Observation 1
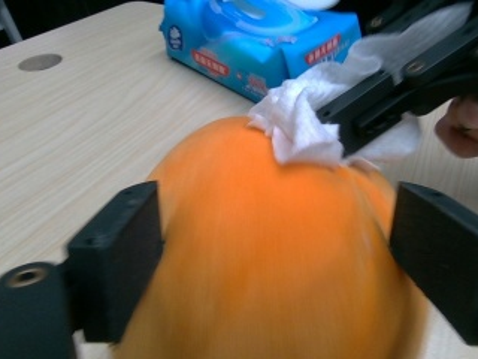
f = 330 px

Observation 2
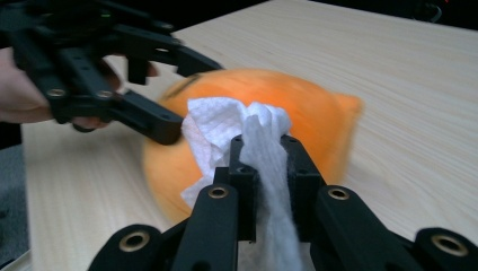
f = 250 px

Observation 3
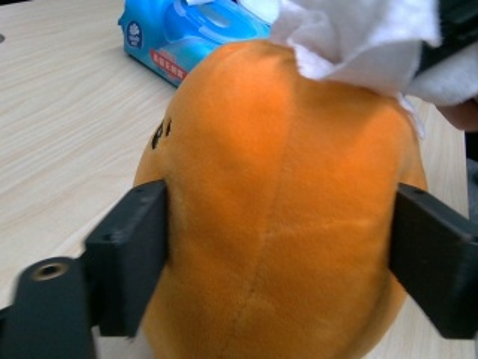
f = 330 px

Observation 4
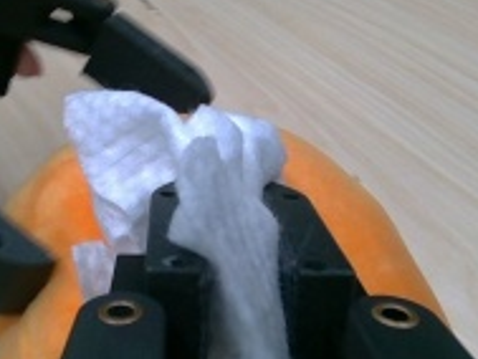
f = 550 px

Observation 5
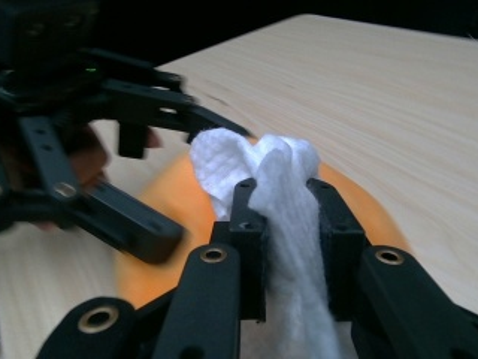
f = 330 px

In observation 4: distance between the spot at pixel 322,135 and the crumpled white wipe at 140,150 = 8 inches
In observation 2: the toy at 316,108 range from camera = 5 inches
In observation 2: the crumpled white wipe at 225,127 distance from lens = 4 inches
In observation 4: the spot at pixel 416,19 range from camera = 15 inches
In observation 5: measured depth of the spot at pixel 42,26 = 6 inches
